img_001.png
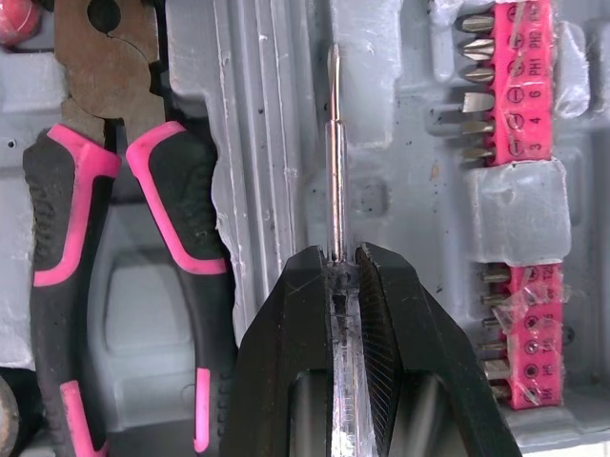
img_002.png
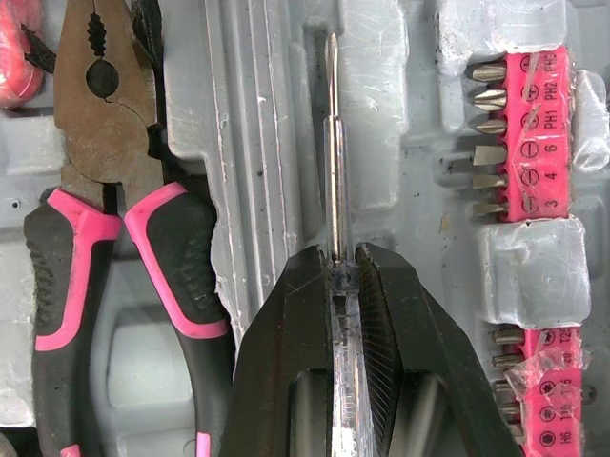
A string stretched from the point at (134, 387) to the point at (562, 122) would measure 0.148m.
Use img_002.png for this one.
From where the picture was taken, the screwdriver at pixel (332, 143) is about 0.103m away.
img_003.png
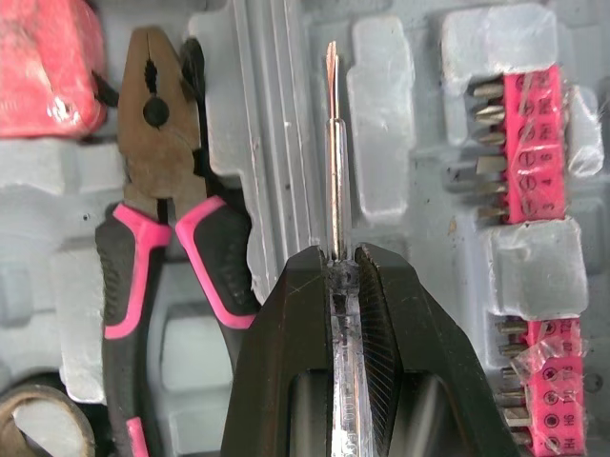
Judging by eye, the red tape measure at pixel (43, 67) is 0.117m from the camera.
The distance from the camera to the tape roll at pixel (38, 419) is 0.135m.
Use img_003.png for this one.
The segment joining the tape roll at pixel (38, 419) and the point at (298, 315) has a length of 0.130m.
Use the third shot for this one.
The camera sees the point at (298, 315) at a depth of 0.068m.
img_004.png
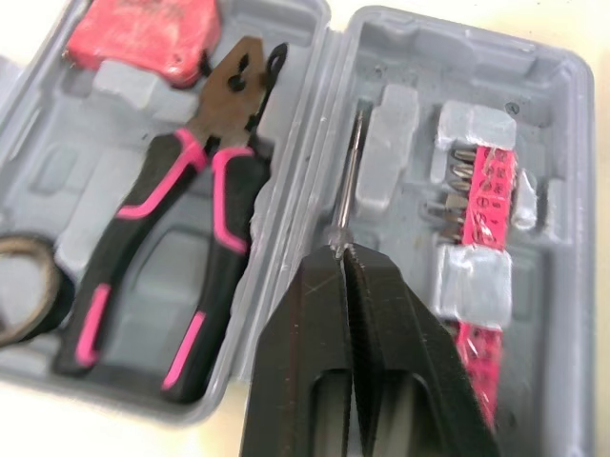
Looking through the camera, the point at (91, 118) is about 0.165m away.
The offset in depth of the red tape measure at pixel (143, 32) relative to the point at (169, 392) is 0.040m.
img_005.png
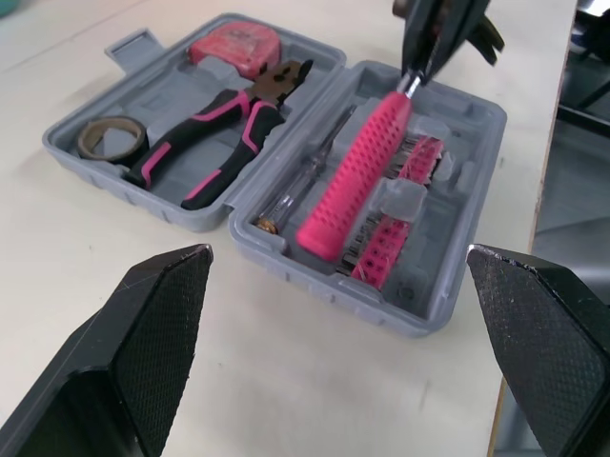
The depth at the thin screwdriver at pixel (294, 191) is 0.223m.
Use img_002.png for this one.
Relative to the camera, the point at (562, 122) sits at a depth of 0.105m.
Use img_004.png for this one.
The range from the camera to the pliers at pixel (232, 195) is 0.150m.
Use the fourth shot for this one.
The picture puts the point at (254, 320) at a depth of 0.136m.
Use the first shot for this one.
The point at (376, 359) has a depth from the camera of 0.073m.
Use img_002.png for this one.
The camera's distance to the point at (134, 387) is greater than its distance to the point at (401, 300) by 0.041m.
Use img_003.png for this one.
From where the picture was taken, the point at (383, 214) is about 0.124m away.
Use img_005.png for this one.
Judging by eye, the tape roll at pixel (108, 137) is 0.235m from the camera.
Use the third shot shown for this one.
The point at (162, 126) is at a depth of 0.120m.
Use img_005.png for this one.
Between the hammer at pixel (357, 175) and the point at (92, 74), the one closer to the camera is the hammer at pixel (357, 175).
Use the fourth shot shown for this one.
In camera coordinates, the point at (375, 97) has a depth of 0.175m.
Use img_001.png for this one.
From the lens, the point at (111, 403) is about 0.115m away.
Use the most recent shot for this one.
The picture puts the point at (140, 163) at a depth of 0.217m.
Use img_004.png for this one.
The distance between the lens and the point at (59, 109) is 0.165m.
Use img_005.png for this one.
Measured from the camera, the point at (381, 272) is 0.190m away.
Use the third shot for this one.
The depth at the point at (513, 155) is 0.119m.
